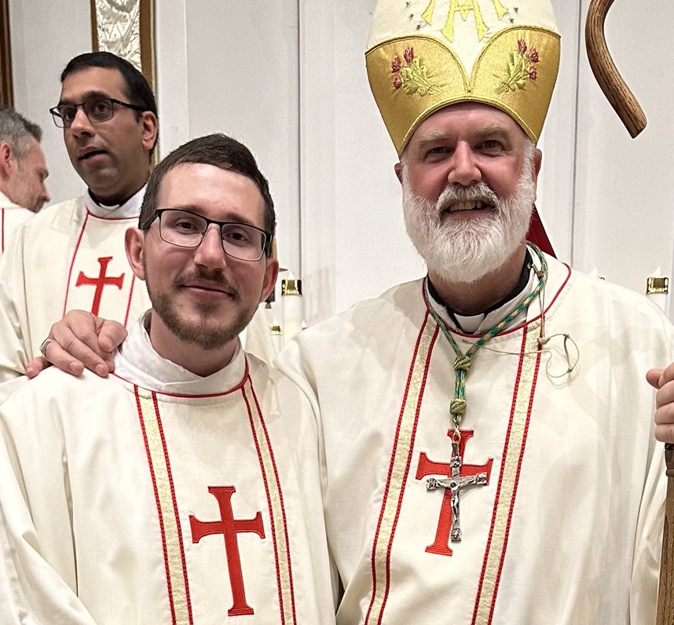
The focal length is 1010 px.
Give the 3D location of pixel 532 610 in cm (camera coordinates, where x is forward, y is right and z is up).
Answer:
(194, 38, -58)

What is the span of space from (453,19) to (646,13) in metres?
2.78

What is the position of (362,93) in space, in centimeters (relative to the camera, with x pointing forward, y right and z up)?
(568, 14, 123)

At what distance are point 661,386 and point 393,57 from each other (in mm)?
1037

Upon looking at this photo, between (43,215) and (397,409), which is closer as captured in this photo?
(397,409)

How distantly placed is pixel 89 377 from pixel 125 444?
0.17 meters

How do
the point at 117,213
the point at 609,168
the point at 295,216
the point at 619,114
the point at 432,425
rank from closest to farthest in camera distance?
1. the point at 619,114
2. the point at 432,425
3. the point at 117,213
4. the point at 609,168
5. the point at 295,216

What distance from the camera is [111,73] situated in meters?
3.19

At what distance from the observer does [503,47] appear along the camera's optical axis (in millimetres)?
2217

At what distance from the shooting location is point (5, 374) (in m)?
3.14

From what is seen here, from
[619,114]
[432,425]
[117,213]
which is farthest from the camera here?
[117,213]

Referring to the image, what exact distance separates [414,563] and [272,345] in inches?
62.9

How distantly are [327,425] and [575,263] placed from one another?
3507 millimetres

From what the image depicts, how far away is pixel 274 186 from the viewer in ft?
19.9

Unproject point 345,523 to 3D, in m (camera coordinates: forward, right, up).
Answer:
(2.12, 0.02, -0.45)

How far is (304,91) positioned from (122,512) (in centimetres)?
432

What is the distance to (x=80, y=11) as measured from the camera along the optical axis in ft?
23.5

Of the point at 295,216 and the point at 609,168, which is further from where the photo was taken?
the point at 295,216

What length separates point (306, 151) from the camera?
591 cm

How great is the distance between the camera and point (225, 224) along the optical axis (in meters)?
2.02

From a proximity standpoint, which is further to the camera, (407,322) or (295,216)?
(295,216)

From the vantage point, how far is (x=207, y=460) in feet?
6.64

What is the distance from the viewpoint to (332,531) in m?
2.13
